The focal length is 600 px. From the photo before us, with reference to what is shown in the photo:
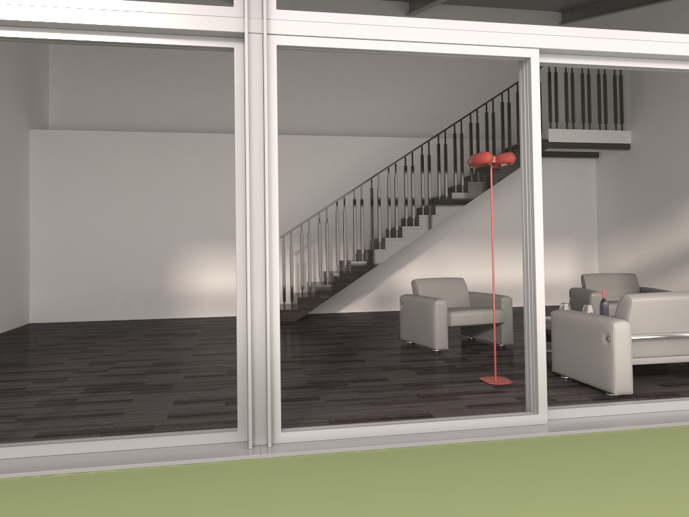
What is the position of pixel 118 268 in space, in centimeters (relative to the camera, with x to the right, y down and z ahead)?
(-358, 53, 945)

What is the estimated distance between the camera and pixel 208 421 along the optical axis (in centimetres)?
370

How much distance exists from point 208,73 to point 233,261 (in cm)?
355

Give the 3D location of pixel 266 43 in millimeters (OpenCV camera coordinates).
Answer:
(-417, -1021, 3173)

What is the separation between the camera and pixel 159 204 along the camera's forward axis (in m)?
9.59

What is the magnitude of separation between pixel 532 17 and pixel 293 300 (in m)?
7.53

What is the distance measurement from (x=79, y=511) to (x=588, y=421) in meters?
2.74

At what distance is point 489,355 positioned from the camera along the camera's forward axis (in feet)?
19.1

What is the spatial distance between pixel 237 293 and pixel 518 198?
8.43m

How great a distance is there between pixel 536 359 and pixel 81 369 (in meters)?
4.02

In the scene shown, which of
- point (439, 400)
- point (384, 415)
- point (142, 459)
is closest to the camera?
point (142, 459)

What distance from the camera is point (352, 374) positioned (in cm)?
502

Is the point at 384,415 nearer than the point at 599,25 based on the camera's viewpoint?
Yes

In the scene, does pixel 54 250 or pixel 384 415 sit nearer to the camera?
pixel 384 415

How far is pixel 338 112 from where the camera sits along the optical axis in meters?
11.2

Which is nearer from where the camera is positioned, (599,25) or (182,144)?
(182,144)

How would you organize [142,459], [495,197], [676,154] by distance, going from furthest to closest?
[495,197] > [676,154] > [142,459]

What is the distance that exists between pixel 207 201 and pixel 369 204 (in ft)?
8.90

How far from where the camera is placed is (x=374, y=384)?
15.3ft

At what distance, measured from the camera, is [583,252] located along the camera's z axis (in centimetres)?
1094

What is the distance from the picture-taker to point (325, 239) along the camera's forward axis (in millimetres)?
9073

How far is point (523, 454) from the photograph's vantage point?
3013 millimetres

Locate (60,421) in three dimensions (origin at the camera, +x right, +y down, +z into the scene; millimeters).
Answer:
(-1785, 1165, 3745)
